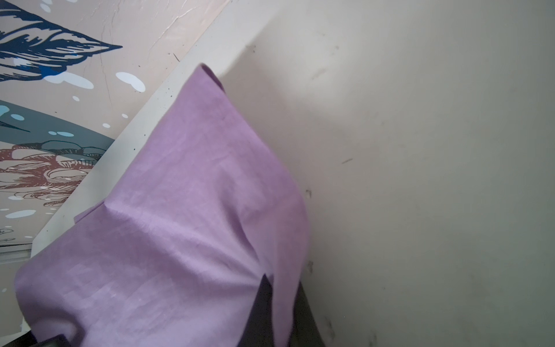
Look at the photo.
**Is the point at (158, 305) nearer than 3 in to the camera or not? True or false?**
False.

**Less than 2 in from the camera: is that where the point at (361, 145) is? True or false?**
False.

**Am I right that the point at (71, 162) is closer to the camera than the point at (294, 176), or not? True or false?**
False.

